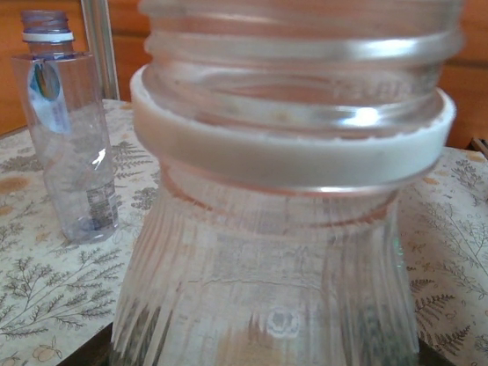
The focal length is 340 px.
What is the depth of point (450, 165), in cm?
50.1
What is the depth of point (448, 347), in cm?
23.2
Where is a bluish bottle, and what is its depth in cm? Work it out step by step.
Position in the image: (63, 141)
Endpoints: (43, 11), (91, 242)
Span in the image = √((91 − 43)² + (242 − 11)²) = 236 px
Actual span ≈ 18.0 cm
Depth = focal length × actual span / span in the image = 340 × 18.0 / 236 = 25.9 cm
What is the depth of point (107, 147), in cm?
28.6
